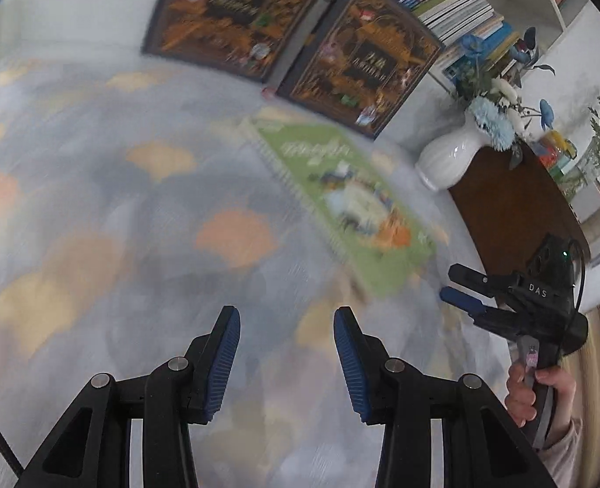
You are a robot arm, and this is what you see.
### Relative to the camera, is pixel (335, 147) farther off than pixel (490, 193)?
No

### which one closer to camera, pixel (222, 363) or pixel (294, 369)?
Pretty sure it's pixel (222, 363).

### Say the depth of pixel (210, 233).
Pixel (210, 233) sits about 179 millimeters away.

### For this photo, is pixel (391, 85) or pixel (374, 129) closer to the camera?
Pixel (391, 85) is closer to the camera.

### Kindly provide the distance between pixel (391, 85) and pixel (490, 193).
Close to 340 millimeters.

